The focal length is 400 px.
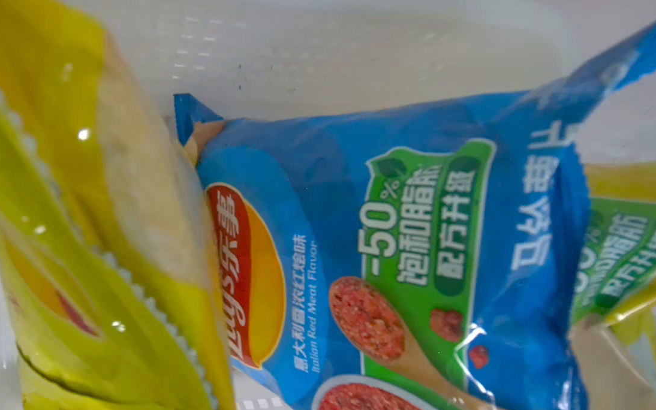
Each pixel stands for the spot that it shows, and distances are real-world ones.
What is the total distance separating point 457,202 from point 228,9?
0.113 m

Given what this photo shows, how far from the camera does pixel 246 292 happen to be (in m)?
0.174

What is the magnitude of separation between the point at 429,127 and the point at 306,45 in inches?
3.19

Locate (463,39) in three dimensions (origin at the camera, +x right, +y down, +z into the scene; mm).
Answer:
(58, -69, 213)

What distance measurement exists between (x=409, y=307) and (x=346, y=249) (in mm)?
26

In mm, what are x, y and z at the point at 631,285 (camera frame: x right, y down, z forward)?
(101, 28, 168)

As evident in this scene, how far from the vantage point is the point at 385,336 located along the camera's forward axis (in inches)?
5.29

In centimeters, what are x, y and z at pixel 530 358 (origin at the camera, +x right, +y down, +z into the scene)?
(5.4, 4.0, 12.5)

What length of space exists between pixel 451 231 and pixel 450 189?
1.0cm

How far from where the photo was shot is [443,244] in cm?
12.1

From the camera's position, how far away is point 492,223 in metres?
0.115

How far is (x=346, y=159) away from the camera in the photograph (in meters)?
0.144

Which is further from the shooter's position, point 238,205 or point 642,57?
point 238,205

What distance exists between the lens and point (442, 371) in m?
0.126

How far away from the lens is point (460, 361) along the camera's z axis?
4.85 inches

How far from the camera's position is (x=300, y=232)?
0.150m

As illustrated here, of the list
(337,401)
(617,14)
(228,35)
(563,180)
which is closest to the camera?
(563,180)

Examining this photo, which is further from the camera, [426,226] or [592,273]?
[592,273]

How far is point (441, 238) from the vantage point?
12.1cm

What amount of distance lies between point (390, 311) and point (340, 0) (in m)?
0.121

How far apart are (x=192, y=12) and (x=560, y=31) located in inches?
6.97

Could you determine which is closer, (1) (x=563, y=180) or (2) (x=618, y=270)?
(1) (x=563, y=180)

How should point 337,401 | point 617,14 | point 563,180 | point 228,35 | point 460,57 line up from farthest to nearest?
point 617,14
point 460,57
point 228,35
point 337,401
point 563,180
